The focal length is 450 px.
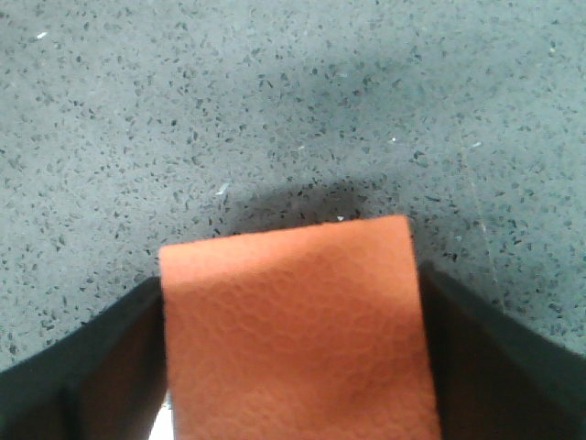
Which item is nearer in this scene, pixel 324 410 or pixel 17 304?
pixel 324 410

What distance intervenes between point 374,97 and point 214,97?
0.206 feet

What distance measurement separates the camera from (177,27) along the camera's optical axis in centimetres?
18.0

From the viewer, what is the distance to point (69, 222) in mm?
168

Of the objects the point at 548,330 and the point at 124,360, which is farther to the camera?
the point at 548,330

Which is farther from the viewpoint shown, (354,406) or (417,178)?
(417,178)

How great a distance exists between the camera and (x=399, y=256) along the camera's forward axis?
0.104m

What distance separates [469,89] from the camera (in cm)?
17.8

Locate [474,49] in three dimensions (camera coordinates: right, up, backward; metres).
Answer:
(0.072, 0.060, -0.180)

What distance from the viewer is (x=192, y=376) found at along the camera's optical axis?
0.098 meters

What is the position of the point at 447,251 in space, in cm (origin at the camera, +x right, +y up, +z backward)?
(5.7, -1.9, -16.8)

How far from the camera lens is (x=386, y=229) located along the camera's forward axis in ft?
0.346

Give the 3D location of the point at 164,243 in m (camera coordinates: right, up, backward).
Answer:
(-0.048, -0.016, -0.167)

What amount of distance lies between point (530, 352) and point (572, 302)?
4.32 inches

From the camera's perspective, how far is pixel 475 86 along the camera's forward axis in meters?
0.178

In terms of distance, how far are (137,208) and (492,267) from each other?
13.4cm

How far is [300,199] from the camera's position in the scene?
0.559 feet

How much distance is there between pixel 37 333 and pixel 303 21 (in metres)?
0.154

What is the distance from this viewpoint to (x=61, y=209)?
0.553 feet

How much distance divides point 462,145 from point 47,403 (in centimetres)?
15.7
